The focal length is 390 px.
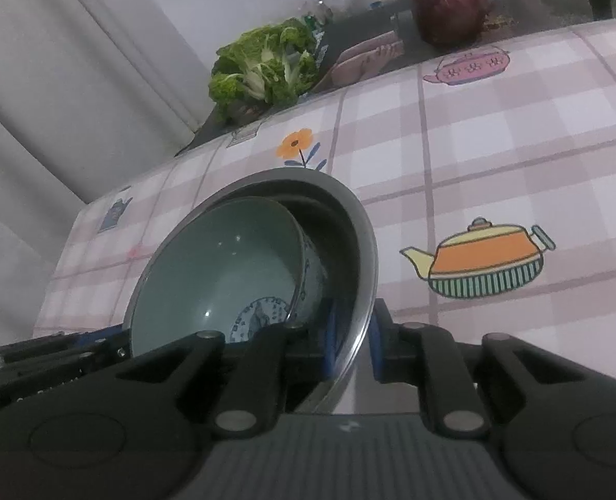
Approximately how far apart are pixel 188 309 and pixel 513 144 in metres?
0.212

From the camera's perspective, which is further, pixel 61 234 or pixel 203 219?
pixel 61 234

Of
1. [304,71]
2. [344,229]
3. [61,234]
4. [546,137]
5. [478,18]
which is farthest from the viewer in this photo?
[61,234]

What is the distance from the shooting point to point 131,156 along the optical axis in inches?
57.83

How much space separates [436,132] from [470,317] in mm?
137

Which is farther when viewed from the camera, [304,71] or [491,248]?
[304,71]

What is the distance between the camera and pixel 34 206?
1110 millimetres

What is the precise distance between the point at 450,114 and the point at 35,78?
4.914 feet

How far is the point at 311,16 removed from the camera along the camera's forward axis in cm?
154.2

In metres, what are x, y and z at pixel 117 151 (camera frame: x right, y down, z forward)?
(-0.792, -0.385, 1.411)

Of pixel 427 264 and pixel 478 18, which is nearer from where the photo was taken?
pixel 427 264

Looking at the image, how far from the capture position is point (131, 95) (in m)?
1.469

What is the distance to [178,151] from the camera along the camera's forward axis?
170.7 cm

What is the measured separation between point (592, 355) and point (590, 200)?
0.273ft

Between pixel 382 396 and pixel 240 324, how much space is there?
0.080 metres

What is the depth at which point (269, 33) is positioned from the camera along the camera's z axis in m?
0.469

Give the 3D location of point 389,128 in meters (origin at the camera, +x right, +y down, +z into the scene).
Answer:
(0.060, -0.090, 0.272)

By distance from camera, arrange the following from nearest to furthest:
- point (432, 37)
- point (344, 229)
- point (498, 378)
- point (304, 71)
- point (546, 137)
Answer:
point (498, 378) < point (344, 229) < point (546, 137) < point (432, 37) < point (304, 71)

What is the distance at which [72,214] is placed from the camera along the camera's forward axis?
1.225 metres

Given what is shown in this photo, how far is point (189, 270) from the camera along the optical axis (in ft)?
0.669

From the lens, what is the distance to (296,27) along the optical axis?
489mm

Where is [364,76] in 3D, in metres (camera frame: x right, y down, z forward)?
(0.066, -0.213, 0.438)

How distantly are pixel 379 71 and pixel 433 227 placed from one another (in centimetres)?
30.1
